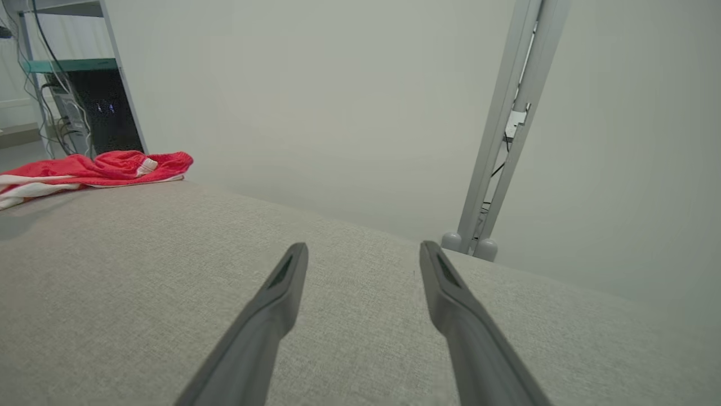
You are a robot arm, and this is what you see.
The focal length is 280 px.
- How much distance separates the camera from the garment? (Unit: meters)
- 0.412 m
- Where along the depth axis is the spot at pixel (420, 170), counting from the camera? (Unit: meters)
- 0.561 m
- What's the depth to the spot at pixel (301, 175)? (Unit: meters)
- 0.685 m
- Relative to the camera, is the metal post @ (507, 124) nearer than the spot at pixel (294, 182)?
- yes
